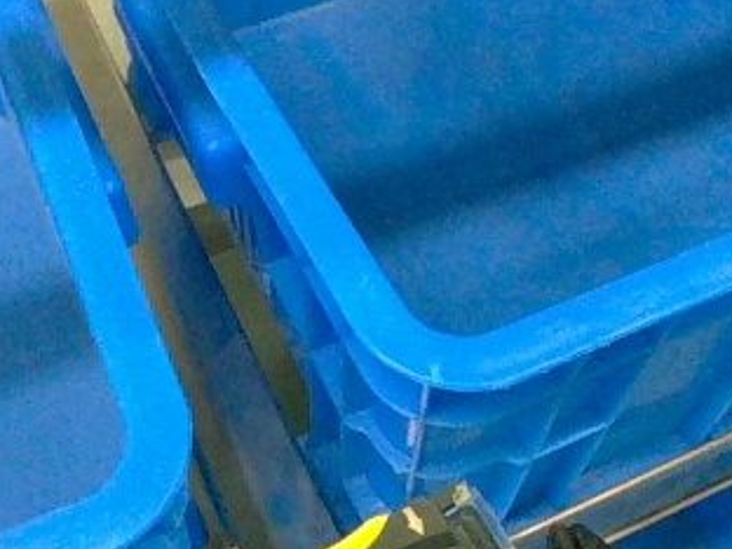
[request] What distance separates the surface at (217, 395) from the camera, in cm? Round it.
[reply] 38 cm.
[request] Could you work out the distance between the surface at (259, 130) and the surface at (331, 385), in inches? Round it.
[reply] 3 in.
